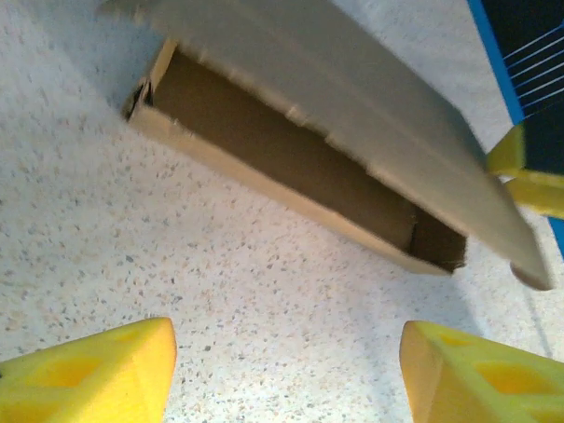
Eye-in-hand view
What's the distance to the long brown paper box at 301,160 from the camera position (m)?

0.303 m.

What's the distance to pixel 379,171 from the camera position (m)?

0.172 m.

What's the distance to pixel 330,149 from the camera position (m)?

0.324 m.

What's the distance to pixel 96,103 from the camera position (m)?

0.231 m.

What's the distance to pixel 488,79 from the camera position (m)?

0.543 m.

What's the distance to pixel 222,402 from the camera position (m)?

0.226 m.

